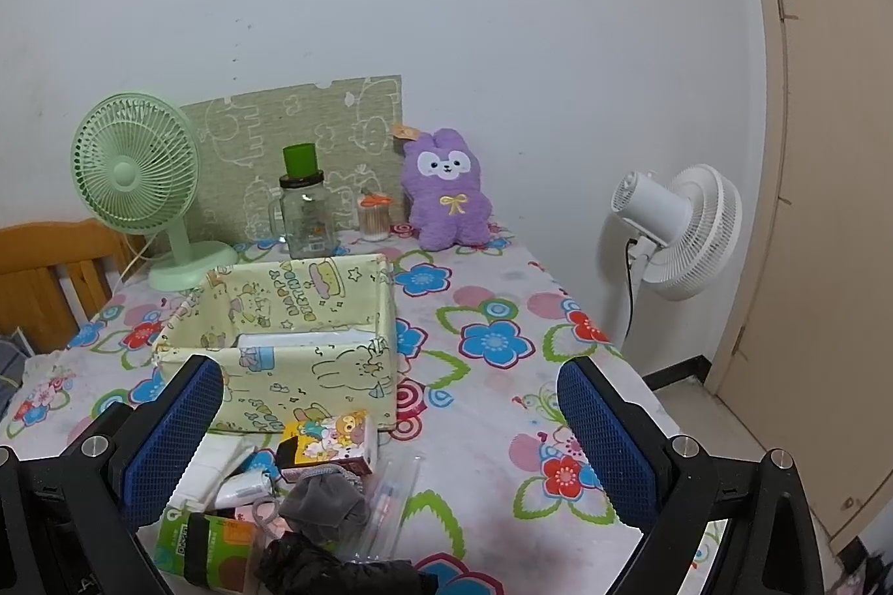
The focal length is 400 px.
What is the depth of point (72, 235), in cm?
66.5
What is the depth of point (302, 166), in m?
0.59
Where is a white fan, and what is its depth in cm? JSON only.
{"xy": [688, 223], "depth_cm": 61.2}
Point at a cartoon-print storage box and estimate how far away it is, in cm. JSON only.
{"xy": [275, 388], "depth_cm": 28.5}
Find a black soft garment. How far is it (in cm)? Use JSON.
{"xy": [304, 576], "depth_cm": 15.9}
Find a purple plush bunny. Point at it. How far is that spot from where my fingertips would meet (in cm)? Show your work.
Where the fingertips would meet: at (393, 355), depth ≈ 12.9 cm
Purple plush bunny: at (442, 170), depth ≈ 64.4 cm
Forward = object depth − fingertip depth = 64.4 − 12.9 = 51.5 cm
Right of the fingertips ≈ 8.4 cm
Down from the fingertips ≈ -15.7 cm
Distance = √(forward² + right² + down²) = √(51.5² + 8.4² + (-15.7)²) = 54.5 cm
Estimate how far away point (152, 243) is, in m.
0.73
